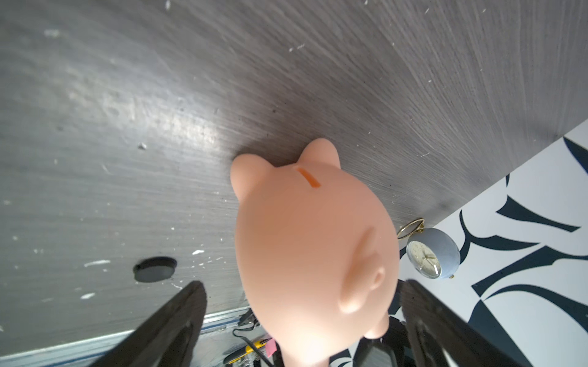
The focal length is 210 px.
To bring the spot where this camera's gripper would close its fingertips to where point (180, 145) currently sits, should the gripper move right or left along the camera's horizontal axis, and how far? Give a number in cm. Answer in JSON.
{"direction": "left", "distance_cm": 7.3}

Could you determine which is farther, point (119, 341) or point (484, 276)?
point (484, 276)

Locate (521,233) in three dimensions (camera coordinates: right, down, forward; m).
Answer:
(0.490, 0.119, 0.453)

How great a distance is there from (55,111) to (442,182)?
0.406m

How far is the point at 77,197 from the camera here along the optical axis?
0.406 feet

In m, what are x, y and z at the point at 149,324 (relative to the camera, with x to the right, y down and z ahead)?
(-0.050, 0.046, 0.068)

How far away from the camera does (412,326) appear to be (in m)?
0.087

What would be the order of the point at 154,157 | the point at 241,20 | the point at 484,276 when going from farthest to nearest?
1. the point at 484,276
2. the point at 154,157
3. the point at 241,20

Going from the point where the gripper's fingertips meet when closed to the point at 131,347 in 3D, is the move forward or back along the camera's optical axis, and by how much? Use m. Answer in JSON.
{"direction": "back", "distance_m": 0.036}

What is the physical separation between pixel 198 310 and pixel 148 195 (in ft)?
0.289

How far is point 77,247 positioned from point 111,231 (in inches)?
1.02

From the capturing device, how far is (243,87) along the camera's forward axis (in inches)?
4.51

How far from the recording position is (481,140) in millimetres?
274

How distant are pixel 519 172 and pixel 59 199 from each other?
0.734 m

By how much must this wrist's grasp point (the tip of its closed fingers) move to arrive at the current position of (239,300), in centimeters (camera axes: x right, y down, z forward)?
(-10.4, 15.1, 26.2)

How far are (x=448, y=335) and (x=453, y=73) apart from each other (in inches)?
7.07

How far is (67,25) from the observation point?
0.251 ft

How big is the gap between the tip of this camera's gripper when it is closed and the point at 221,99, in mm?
103

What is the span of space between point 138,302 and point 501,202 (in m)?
0.712

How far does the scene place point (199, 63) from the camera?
0.327ft

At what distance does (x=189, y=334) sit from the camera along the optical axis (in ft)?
0.278

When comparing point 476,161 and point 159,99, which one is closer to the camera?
point 159,99

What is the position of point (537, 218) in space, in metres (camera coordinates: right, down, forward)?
(0.510, 0.085, 0.439)

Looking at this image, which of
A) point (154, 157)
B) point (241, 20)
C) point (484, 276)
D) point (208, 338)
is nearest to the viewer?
point (241, 20)

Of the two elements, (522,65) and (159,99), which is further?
(522,65)

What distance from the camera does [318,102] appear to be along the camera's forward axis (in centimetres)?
13.9

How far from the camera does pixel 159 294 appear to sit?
0.790ft
